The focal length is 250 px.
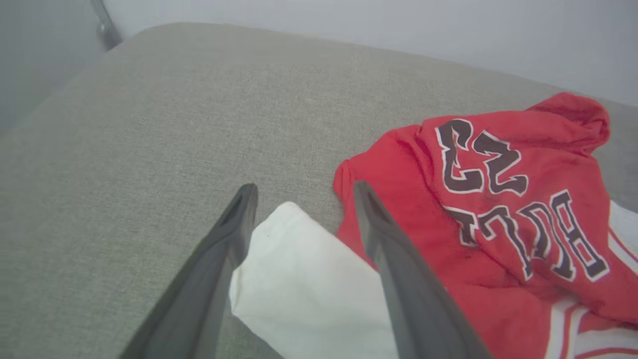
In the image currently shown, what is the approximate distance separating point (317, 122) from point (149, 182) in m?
0.16

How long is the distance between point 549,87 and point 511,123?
0.818 feet

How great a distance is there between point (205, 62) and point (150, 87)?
7.5 centimetres

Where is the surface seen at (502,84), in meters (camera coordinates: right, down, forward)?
(0.278, -0.130, 0.355)

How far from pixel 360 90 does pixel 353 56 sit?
9.2 centimetres

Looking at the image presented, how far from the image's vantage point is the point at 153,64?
12.06 inches

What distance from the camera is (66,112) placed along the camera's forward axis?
24.6cm

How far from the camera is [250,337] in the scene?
151 mm

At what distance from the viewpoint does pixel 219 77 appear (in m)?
0.29

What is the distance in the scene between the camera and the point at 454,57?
0.56m

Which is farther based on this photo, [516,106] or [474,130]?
[516,106]

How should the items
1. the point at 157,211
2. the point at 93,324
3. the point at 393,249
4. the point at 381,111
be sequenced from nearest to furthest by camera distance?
1. the point at 393,249
2. the point at 93,324
3. the point at 157,211
4. the point at 381,111

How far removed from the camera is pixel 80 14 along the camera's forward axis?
52.8 centimetres

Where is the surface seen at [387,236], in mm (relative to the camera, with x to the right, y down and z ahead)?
(22, 20, 76)

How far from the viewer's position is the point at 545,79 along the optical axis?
1.829 feet

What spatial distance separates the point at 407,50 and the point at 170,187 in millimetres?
568

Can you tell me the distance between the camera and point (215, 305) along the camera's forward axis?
65 mm

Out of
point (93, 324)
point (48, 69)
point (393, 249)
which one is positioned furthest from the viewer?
point (48, 69)

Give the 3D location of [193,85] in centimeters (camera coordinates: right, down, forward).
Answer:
(-14.2, -9.9, 27.9)

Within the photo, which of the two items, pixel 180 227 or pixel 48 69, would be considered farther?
pixel 48 69

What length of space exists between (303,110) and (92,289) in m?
0.23

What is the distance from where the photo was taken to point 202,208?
0.19 metres

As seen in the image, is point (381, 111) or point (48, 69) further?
point (48, 69)
